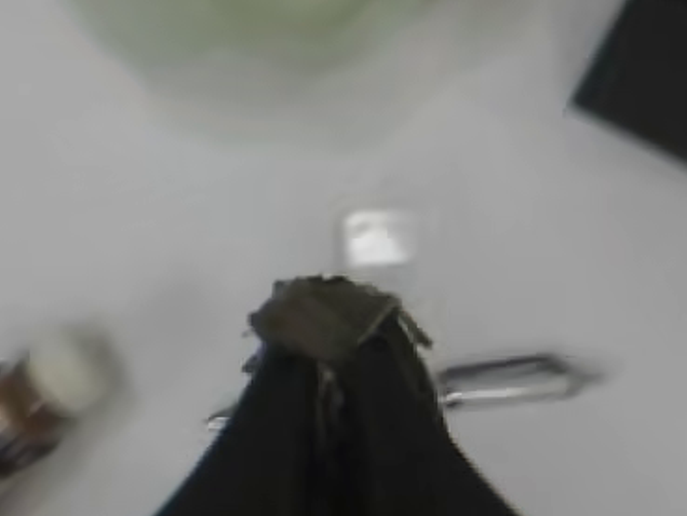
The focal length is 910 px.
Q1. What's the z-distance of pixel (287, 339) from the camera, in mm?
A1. 114 mm

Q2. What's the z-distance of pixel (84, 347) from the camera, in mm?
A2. 341 mm

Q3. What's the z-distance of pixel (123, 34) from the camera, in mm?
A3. 380 mm

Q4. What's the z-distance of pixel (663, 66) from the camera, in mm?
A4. 295 mm

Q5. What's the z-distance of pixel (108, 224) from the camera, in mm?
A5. 372 mm

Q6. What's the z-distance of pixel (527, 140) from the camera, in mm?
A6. 360 mm

